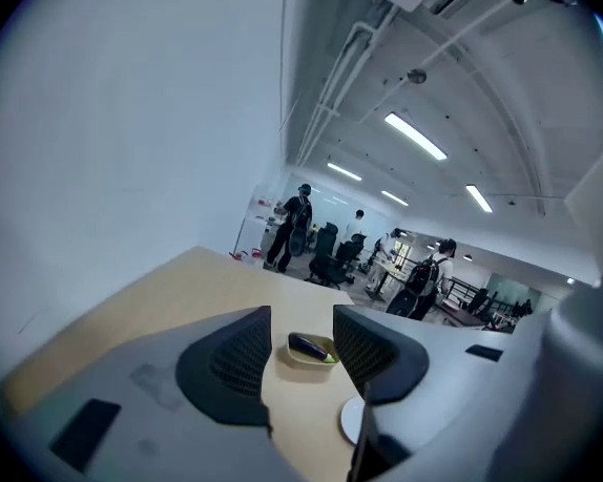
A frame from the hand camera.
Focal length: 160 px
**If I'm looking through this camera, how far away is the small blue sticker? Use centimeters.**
Not in the image.

**Is an eggplant visible?**
Yes.

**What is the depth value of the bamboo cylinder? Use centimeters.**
No bamboo cylinder visible.

